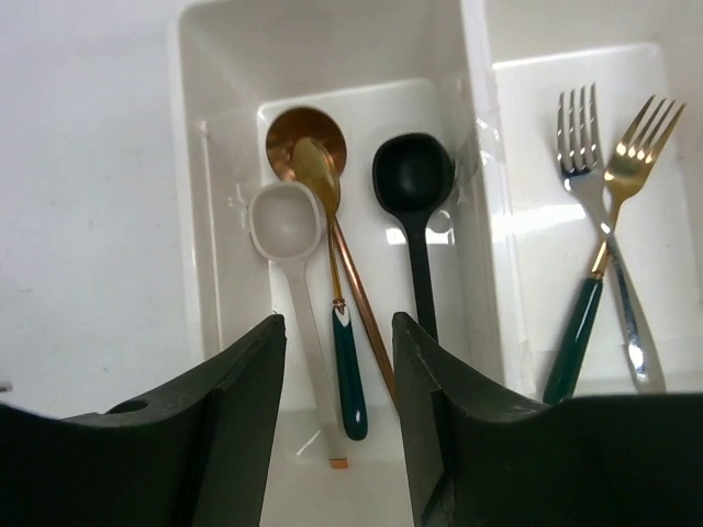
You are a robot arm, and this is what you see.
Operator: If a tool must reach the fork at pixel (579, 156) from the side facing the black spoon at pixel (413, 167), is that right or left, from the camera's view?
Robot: left
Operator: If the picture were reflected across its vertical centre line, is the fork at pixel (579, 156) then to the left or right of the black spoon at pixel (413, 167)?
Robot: left
